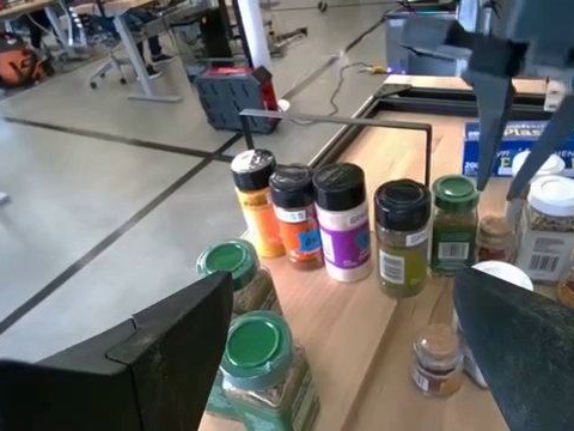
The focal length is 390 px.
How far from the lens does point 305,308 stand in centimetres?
36.4

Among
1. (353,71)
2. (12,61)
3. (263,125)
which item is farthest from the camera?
(12,61)

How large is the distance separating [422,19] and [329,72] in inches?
132.42

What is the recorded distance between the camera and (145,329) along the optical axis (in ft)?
0.230

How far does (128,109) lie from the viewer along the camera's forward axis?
351.4 centimetres

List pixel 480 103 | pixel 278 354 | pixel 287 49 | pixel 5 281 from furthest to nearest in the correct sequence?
1. pixel 287 49
2. pixel 5 281
3. pixel 480 103
4. pixel 278 354

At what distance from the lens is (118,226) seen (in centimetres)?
212.1

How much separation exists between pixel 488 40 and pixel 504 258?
0.798ft

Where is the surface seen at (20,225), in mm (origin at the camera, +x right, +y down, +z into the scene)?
(-1558, 61, 2317)

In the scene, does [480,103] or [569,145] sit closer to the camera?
[480,103]

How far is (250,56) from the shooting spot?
8.716 feet

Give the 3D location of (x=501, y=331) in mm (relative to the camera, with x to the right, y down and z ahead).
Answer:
(46, 25, 81)

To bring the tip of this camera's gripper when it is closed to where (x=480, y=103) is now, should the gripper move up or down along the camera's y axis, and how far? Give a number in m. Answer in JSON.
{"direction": "up", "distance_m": 0.090}

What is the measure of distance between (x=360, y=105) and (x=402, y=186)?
258.9cm

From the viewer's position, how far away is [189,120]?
3071 mm

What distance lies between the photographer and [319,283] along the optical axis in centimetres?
38.3

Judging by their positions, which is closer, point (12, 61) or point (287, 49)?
point (287, 49)

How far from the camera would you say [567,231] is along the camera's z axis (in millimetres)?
330

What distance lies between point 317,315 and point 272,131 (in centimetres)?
239.9

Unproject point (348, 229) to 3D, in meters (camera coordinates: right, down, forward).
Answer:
(0.053, 0.012, 0.333)

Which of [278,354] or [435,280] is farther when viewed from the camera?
[435,280]

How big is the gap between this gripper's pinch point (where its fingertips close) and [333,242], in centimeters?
23.8

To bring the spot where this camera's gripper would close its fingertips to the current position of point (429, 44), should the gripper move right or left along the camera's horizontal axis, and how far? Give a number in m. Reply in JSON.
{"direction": "right", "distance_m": 0.074}

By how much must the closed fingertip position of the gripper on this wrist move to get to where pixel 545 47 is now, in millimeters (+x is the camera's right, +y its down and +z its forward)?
(103, -96, 61)

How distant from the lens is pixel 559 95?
621mm

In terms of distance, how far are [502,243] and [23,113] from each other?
4.721 m

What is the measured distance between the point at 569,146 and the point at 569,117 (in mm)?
330
